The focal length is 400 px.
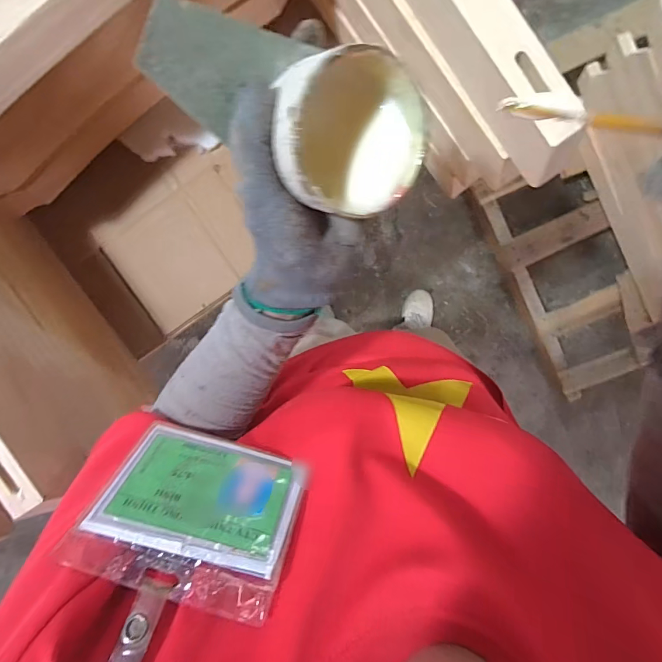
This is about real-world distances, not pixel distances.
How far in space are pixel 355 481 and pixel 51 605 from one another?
0.467 ft

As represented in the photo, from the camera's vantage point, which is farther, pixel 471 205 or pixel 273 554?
pixel 471 205

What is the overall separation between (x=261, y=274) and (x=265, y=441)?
0.105m

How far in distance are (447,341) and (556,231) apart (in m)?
0.619

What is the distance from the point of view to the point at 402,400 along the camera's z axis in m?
0.281

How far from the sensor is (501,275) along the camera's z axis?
1.278 metres

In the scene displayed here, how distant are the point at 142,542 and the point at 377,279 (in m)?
1.193

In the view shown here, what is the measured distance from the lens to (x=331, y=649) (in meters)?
0.167

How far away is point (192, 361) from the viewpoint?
0.323 metres

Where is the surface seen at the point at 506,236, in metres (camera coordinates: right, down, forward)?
(0.524, -0.282, 1.201)

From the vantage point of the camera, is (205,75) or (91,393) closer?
(205,75)

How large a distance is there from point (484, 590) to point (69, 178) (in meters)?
0.616

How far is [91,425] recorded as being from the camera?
0.407 metres

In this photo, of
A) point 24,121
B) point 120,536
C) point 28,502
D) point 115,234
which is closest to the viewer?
point 120,536

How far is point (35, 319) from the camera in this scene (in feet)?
1.411

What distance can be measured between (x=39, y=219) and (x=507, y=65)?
0.563 m

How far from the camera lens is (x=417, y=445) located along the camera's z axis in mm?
256

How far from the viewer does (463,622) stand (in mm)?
179

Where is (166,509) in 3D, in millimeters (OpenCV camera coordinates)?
(-83, 89, 202)

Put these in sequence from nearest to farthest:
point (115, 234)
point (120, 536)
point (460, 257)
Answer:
point (120, 536)
point (115, 234)
point (460, 257)

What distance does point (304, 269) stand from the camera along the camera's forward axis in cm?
25.1

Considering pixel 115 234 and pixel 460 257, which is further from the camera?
pixel 460 257

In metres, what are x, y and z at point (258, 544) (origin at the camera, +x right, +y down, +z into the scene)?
(-0.035, 0.104, 0.196)
